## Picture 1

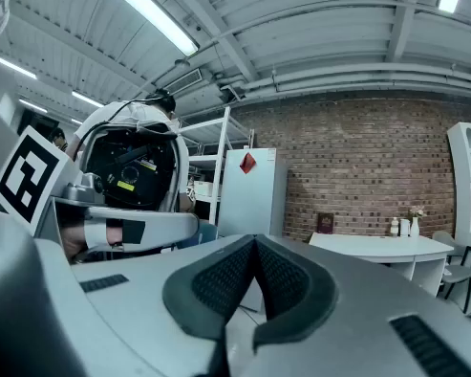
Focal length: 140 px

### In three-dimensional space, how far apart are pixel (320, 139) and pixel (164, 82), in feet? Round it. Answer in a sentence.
From pixel (320, 139) to pixel (164, 82) it is 10ft.

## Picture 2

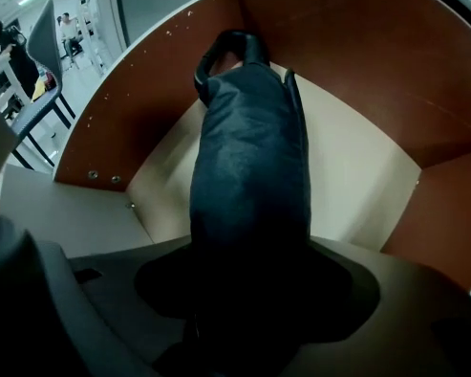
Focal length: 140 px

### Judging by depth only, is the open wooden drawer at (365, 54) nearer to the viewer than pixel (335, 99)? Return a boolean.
True

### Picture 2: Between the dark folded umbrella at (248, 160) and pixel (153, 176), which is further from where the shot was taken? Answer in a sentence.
Of the two, pixel (153, 176) and the dark folded umbrella at (248, 160), the farther is pixel (153, 176).

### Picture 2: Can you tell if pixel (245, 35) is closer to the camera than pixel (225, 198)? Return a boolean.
False

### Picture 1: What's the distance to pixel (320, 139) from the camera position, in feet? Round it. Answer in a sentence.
The camera is separated from pixel (320, 139) by 5ft.

